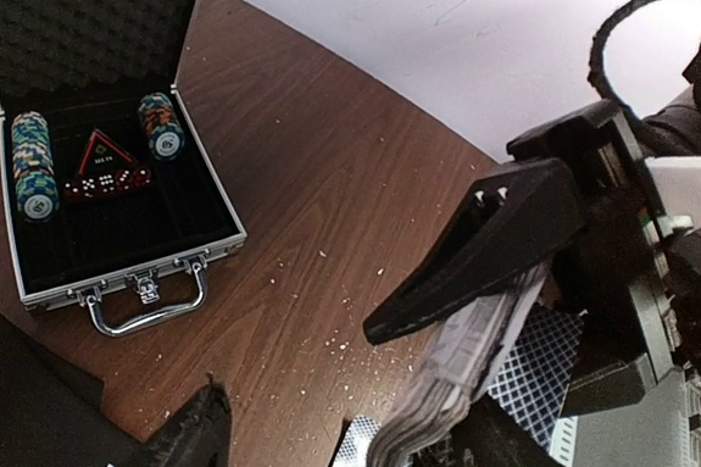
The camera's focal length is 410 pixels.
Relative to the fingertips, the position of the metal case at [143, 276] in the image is higher.
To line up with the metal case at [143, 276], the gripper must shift left.
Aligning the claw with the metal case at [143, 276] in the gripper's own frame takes 0.160 m to the left and 0.098 m down.
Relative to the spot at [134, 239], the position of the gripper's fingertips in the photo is lower.
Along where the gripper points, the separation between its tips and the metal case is 0.181 m.
